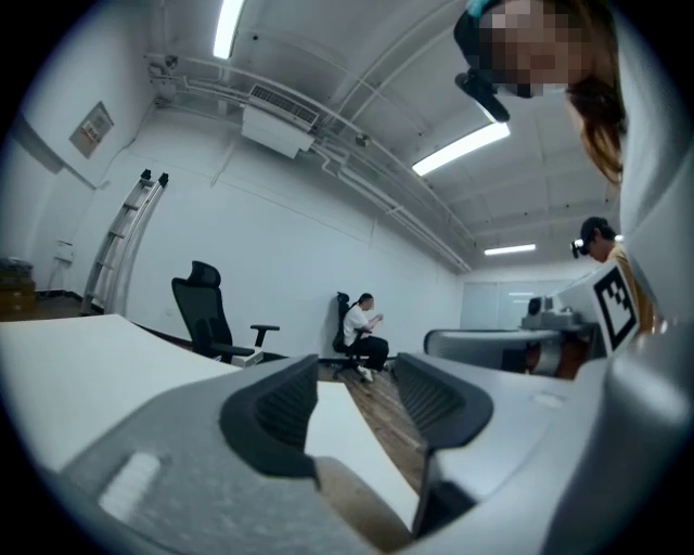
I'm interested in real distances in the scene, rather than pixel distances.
Euclidean the point at <279, 308>–the point at <345, 340>: 3 ft
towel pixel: towel not found
the black office chair near <206, 314> distance to camera: 3 ft
